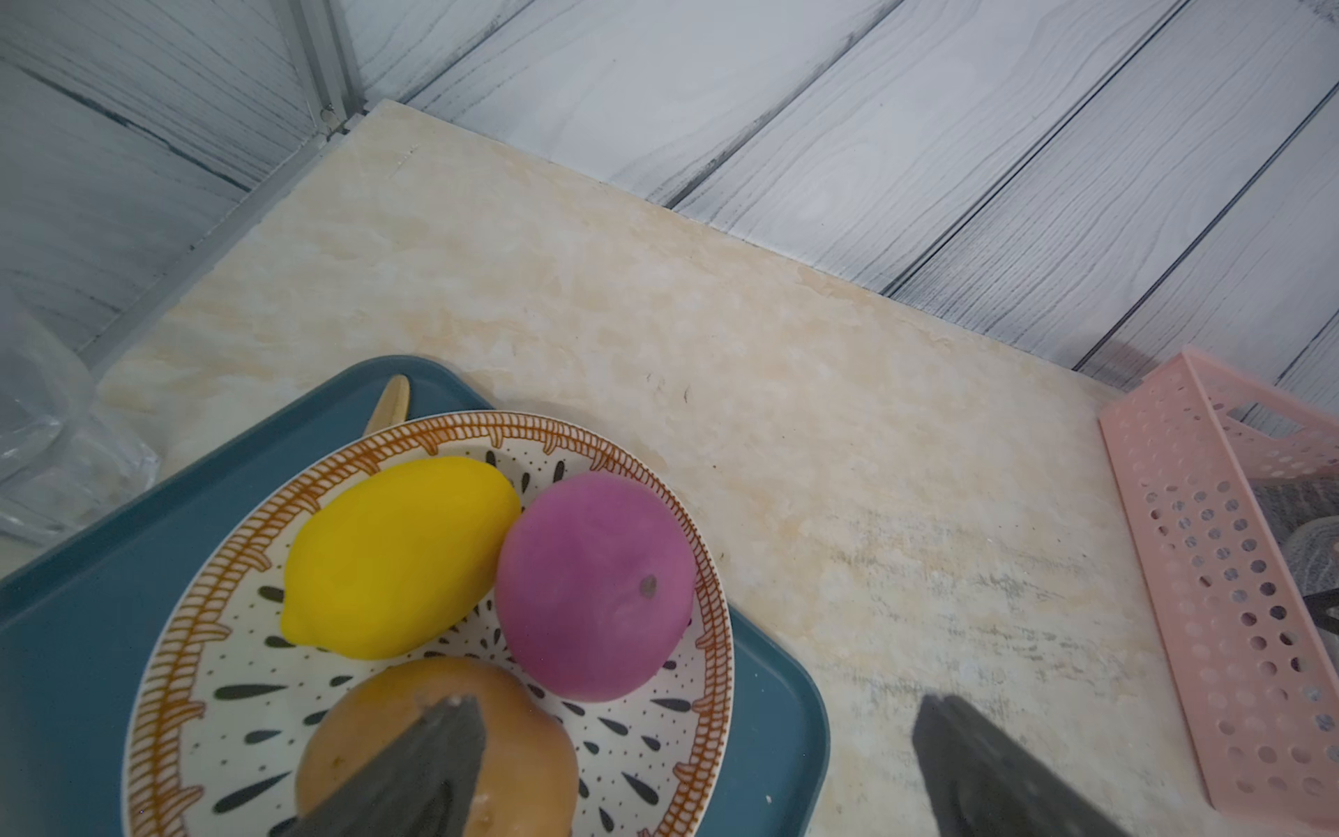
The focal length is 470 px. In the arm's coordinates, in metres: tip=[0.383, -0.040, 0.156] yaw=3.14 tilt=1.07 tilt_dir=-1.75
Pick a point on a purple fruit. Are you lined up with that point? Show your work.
Purple fruit: pixel (597, 568)
Going straight down, the gripper lands at: (585, 727)
Error right in the image ≈ -0.010 m, after correcting for the viewing angle (in raw pixels, the point is right of the landing spot)
Error up in the image ≈ 0.044 m
Image right, in the arm's axes = (cos(yaw), sin(yaw)) = (cos(3.14), sin(3.14)) = (-1.000, 0.002)
Image up, in the arm's axes = (-sin(yaw), cos(yaw)) = (-0.002, -1.000)
Move = error right × image right + error up × image up = -0.010 × (-1.000, 0.002) + 0.044 × (-0.002, -1.000) = (0.010, -0.044) m
Target = tip + move = (0.383, -0.040) + (0.010, -0.044) = (0.393, -0.084) m
Length of the move = √(0.010² + (-0.044)²) = 0.045 m
Lined up (within 0.02 m)? 0.045 ≥ 0.02, so no
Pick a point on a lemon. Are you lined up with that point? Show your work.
Lemon: pixel (392, 559)
Going straight down, the gripper lands at: (585, 727)
Error right in the image ≈ -0.081 m
Error up in the image ≈ 0.048 m
Image right, in the arm's axes = (cos(yaw), sin(yaw)) = (cos(3.14), sin(3.14)) = (-1.000, 0.002)
Image up, in the arm's axes = (-sin(yaw), cos(yaw)) = (-0.002, -1.000)
Move = error right × image right + error up × image up = -0.081 × (-1.000, 0.002) + 0.048 × (-0.002, -1.000) = (0.081, -0.048) m
Target = tip + move = (0.383, -0.040) + (0.081, -0.048) = (0.464, -0.088) m
Length of the move = √(0.081² + (-0.048)²) = 0.094 m
Lined up (within 0.02 m)? 0.094 ≥ 0.02, so no
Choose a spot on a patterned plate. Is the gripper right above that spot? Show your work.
Patterned plate: pixel (234, 699)
Going straight down, the gripper lands at: (585, 727)
Error right in the image ≈ -0.127 m
Error up in the image ≈ 0.007 m
Image right, in the arm's axes = (cos(yaw), sin(yaw)) = (cos(3.14), sin(3.14)) = (-1.000, 0.002)
Image up, in the arm's axes = (-sin(yaw), cos(yaw)) = (-0.002, -1.000)
Move = error right × image right + error up × image up = -0.127 × (-1.000, 0.002) + 0.007 × (-0.002, -1.000) = (0.127, -0.007) m
Target = tip + move = (0.383, -0.040) + (0.127, -0.007) = (0.510, -0.047) m
Length of the move = √(0.127² + (-0.007)²) = 0.127 m
Lined up (within 0.02 m)? 0.127 ≥ 0.02, so no
